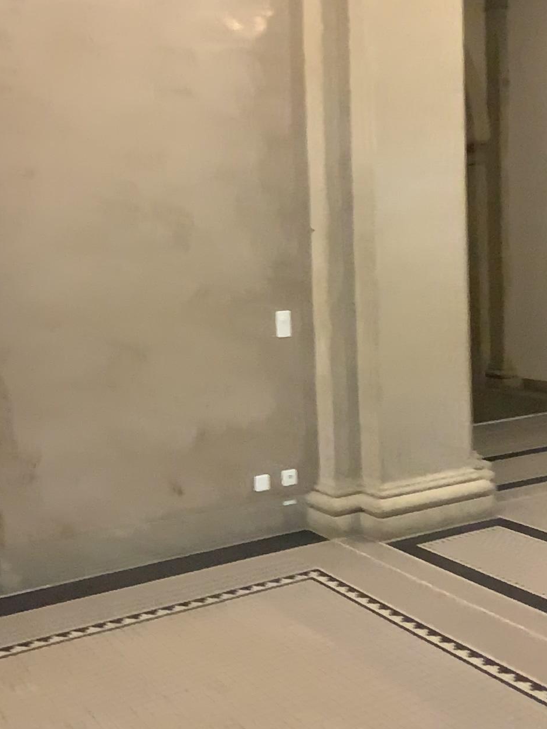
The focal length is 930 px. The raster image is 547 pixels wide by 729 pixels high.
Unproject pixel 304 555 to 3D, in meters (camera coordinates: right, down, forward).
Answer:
(0.16, 0.96, 4.79)

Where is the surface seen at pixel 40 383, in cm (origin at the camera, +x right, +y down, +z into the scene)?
(-112, 9, 447)

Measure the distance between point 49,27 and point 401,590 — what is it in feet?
10.1

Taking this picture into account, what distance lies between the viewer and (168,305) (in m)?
4.78

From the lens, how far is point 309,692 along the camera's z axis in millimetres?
3360

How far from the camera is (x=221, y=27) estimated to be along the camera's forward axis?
15.6 ft

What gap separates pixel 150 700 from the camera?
10.9ft

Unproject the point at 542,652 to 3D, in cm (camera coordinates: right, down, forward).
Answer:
(102, 109, 364)

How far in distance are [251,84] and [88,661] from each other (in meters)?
2.94

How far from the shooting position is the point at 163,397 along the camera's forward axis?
482 centimetres

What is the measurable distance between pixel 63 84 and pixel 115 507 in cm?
210

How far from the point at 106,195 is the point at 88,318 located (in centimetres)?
61

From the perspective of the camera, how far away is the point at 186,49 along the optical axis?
4.67 metres

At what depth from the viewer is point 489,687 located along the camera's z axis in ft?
11.0

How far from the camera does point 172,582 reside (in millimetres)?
4489

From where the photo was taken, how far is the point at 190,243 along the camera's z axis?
4.80 m
